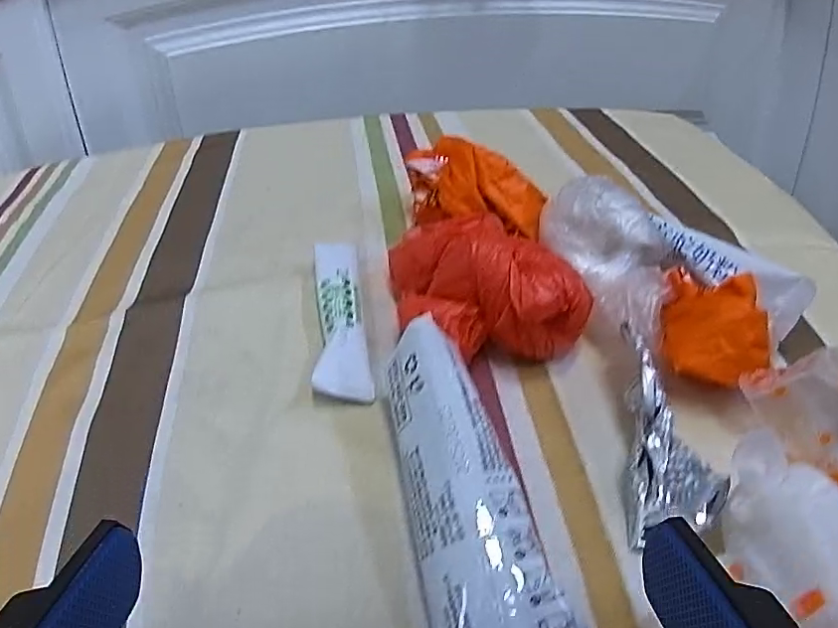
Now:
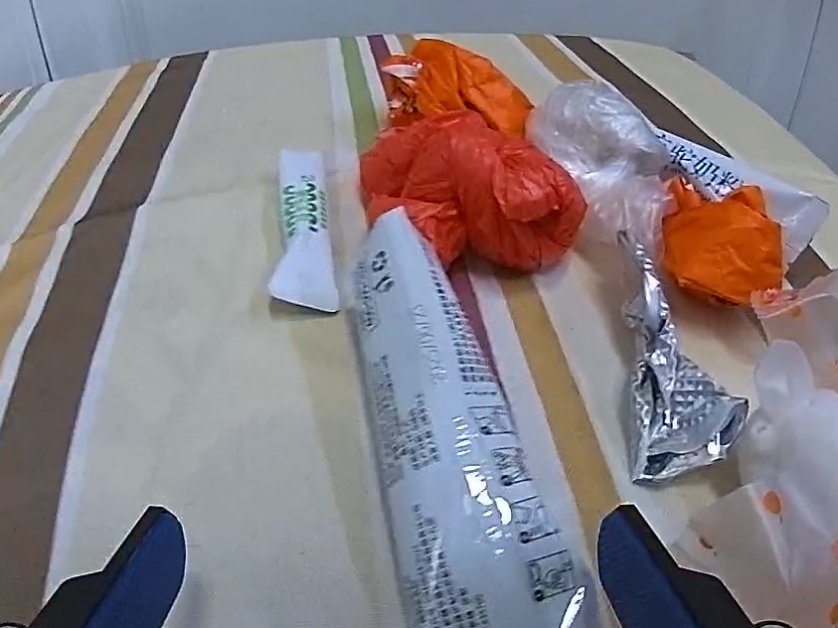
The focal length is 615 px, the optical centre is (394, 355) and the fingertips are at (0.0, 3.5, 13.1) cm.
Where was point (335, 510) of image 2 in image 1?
[376, 580]
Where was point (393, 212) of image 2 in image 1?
[421, 318]
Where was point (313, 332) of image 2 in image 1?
[353, 422]
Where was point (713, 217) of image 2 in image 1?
[705, 308]
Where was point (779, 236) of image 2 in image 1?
[766, 323]
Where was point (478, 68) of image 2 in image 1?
[495, 165]
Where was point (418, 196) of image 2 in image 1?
[442, 295]
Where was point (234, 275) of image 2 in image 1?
[278, 367]
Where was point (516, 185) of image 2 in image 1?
[529, 289]
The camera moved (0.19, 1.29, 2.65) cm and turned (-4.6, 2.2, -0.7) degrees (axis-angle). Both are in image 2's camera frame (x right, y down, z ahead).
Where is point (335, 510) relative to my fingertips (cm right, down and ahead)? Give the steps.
Match in image 1: (376, 580)
Lens distortion: small
Without the rotation = (376, 580) rotated by (4.6, -2.2, 0.7) degrees = (351, 525)
Parallax in x = 351 − 335 = 16 px
Pixels from centre = 351 − 394 = -43 px
Depth = (focal length × move right − pixels from centre × move ahead) / parallax = (615 × 0.19 − (-43) × 2.65) / 16 = (116.85 − (-113.95)) / 16 = 230.8 / 16 = 14.4 cm
Right of the camera = (x − centre x) × depth / focal length = (335 − 394) × 14.4 / 615 = -1.4 cm
Down from the camera = (y − centre y) × depth / focal length = (510 − 355) × 14.4 / 615 = 3.6 cm
From the fingertips = (right, down, depth) − fingertips = (-1.4, 3.6, 14.4) − (0.0, 3.5, 13.1) = (-1.4, 0.1, 1.3) cm
Between the fingers? maybe
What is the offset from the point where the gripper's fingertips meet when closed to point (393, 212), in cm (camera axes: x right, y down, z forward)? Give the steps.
Match in image 1: (421, 318)
Lens distortion: small
Without the rotation = (421, 318) rotated by (4.6, -2.2, 0.7) degrees = (398, 268)
Parallax in y = 268 − 212 = 56 px
Pixels from centre = 268 − 355 = -87 px
Depth = (focal length × move down − pixels from centre × move ahead) / parallax = (615 × 1.29 − (-87) × 2.65) / 56 = (793.35 − (-230.55)) / 56 = 1023.9 / 56 = 18.3 cm
Right of the camera = (x − centre x) × depth / focal length = (393 − 394) × 18.3 / 615 = 0.0 cm
Down from the camera = (y − centre y) × depth / focal length = (212 − 355) × 18.3 / 615 = -4.3 cm
From the fingertips = (right, down, depth) − fingertips = (0.0, -4.3, 18.3) − (0.0, 3.5, 13.1) = (0.0, -7.8, 5.2) cm
Between the fingers? no
